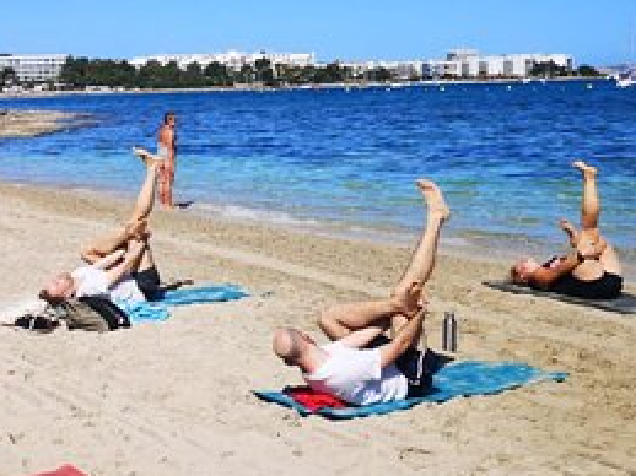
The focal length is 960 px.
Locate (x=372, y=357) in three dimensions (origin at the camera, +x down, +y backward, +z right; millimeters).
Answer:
(741, -6174, 323)

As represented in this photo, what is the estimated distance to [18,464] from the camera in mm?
5215

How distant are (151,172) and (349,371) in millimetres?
3707

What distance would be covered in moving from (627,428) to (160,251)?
303 inches

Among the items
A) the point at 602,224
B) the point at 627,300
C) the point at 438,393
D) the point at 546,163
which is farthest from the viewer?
the point at 546,163

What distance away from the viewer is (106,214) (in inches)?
674

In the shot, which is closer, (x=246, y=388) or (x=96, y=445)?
(x=96, y=445)

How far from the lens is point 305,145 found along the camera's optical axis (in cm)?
3746

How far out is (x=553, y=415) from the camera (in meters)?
6.32

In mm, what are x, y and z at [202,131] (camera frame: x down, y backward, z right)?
(-5879, -51980, -6385)

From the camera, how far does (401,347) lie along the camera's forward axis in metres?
6.28

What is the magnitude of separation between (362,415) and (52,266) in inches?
246

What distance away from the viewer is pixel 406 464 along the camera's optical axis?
5417mm

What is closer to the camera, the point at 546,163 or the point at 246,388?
the point at 246,388

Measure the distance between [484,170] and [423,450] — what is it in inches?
799

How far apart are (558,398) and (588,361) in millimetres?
1068

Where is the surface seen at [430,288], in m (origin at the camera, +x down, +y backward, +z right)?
(0.51, -10.17, 1.14)

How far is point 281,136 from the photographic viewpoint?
4501 centimetres

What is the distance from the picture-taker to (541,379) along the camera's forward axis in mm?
7081

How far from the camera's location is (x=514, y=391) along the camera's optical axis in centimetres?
680

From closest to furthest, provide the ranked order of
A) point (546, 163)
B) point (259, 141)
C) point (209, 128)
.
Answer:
point (546, 163) < point (259, 141) < point (209, 128)

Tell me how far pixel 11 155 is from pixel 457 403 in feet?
95.9

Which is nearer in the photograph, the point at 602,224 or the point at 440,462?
the point at 440,462
